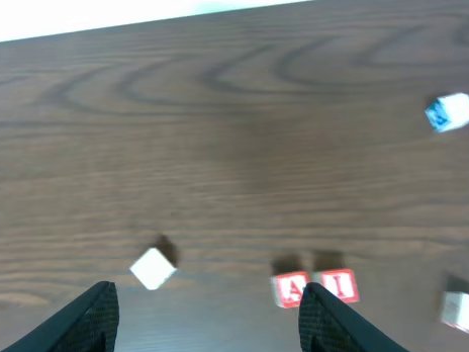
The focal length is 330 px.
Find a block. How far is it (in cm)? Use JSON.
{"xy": [451, 111], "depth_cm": 36.3}
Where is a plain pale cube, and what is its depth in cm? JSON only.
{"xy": [153, 268], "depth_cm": 32.7}
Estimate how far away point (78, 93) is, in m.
0.423
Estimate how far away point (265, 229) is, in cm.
36.4
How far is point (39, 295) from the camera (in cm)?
35.3
